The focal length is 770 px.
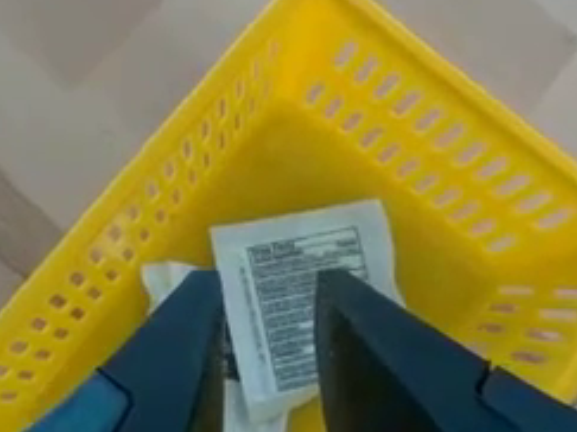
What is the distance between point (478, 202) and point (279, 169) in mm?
59

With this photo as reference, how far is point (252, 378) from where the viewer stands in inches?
8.33

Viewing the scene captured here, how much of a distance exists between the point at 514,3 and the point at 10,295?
18.9 centimetres

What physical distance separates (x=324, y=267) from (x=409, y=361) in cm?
14.5

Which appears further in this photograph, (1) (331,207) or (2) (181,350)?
(1) (331,207)

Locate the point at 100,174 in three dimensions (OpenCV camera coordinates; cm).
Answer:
(-5.7, -1.3, 23.0)

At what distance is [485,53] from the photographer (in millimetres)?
262

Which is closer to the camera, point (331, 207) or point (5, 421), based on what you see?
point (5, 421)

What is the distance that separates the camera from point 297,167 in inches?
9.40

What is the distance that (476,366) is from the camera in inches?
3.15

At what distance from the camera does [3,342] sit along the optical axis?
0.168 m

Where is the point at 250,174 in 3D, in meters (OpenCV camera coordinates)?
(-0.012, -0.013, 0.236)

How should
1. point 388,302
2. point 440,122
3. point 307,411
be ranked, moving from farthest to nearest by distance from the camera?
point 307,411, point 440,122, point 388,302

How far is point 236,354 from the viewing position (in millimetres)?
213

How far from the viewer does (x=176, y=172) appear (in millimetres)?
200

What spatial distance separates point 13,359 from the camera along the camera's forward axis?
178 millimetres

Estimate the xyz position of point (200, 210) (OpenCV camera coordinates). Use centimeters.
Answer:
(-2.7, -0.2, 23.1)

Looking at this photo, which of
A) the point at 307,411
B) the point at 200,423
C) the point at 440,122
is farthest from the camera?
the point at 307,411

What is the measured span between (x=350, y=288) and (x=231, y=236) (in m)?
0.125

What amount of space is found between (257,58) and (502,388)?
5.14 inches

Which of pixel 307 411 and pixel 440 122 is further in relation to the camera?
pixel 307 411

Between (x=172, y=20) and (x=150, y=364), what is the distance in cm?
18.4

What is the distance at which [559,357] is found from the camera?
0.195 m
